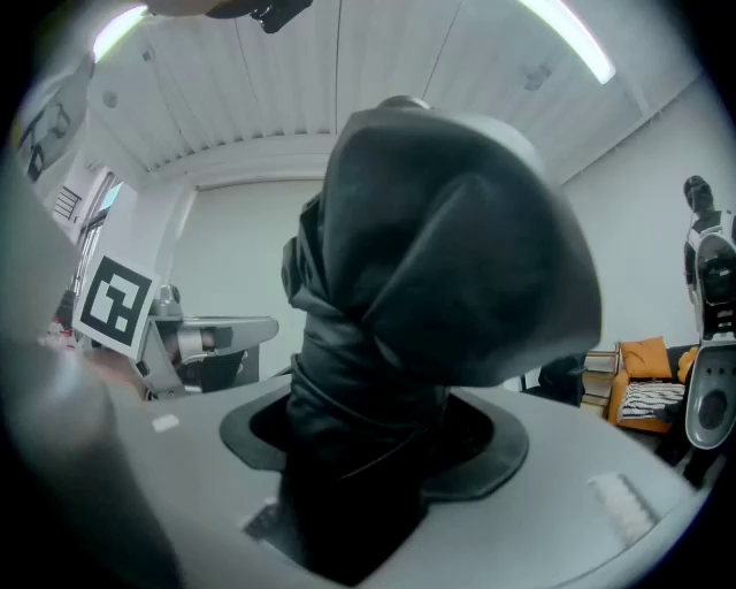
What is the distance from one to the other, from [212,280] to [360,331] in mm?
1734

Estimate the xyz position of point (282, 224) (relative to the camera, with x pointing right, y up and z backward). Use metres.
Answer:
(-0.749, 0.573, -1.337)

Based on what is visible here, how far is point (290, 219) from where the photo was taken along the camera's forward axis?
4.452ft

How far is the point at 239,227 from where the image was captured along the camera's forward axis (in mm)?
1269

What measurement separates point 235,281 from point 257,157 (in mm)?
1151

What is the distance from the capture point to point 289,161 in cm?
128.8

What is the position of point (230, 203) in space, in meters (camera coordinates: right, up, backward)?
(-1.321, 0.843, -1.278)

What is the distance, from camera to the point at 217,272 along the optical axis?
118.9cm

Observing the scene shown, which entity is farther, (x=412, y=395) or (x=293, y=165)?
(x=293, y=165)

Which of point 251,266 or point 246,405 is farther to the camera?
point 251,266

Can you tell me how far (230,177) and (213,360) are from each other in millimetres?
2019

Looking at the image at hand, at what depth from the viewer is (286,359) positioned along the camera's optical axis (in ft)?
3.987

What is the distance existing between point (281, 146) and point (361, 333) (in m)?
1.900

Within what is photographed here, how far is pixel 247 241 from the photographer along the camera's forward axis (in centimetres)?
126.7

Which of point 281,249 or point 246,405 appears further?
point 281,249

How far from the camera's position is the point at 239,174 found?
124.4 cm

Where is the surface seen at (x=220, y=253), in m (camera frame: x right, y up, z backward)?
(-1.296, 0.333, -1.212)

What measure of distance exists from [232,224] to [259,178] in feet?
1.679

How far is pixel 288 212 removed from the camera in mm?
1361

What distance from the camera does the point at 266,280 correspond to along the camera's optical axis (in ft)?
4.117

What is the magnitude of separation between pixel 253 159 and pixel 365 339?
1992mm
